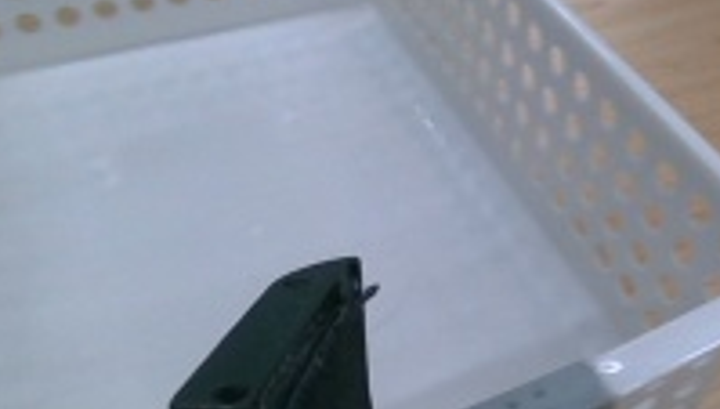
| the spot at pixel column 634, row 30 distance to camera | 0.384 meters |
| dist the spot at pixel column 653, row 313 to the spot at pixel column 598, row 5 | 0.224 meters |
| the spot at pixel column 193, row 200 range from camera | 0.308 meters |
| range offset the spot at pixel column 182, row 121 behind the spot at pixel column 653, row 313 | 0.115 meters |
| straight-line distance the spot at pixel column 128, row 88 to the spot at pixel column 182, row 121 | 0.033 meters |
